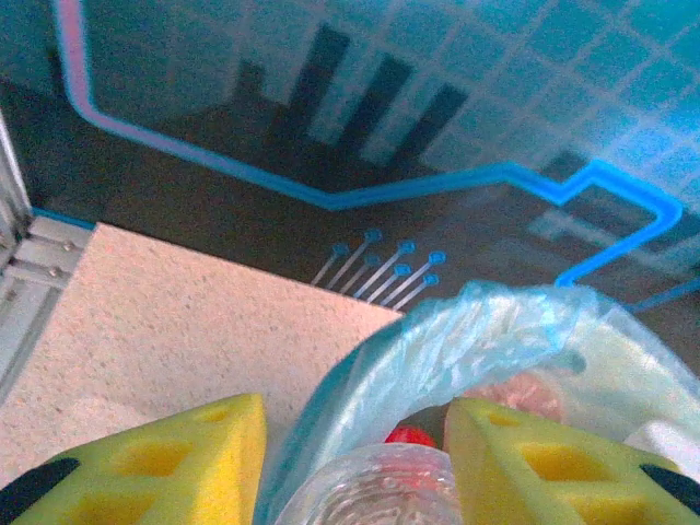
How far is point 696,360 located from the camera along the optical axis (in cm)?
59.2

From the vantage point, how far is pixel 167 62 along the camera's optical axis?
0.277m

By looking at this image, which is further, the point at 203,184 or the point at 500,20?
the point at 203,184

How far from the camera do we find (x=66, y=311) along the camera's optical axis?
1.262 ft

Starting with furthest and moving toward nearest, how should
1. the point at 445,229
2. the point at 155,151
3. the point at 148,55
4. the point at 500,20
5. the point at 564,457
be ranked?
the point at 445,229
the point at 155,151
the point at 148,55
the point at 500,20
the point at 564,457

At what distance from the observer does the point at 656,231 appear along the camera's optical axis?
14.77 inches

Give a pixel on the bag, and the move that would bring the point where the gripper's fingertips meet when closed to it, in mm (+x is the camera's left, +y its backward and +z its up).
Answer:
(438, 338), offset (-34, -76, 4)

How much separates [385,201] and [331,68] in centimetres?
13.2

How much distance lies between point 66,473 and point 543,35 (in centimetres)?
28.6

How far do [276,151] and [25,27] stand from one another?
17.2 cm

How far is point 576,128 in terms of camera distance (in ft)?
0.963

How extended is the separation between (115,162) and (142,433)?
0.353 m

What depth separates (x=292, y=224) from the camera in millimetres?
414

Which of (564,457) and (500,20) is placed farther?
(500,20)

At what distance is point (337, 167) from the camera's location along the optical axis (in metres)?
0.345

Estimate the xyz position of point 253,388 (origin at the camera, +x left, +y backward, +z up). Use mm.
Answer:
(96, -423, -126)

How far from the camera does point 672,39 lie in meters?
0.238

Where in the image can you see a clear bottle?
(372, 491)

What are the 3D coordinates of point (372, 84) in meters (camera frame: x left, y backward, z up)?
(-0.015, -0.279, 0.117)
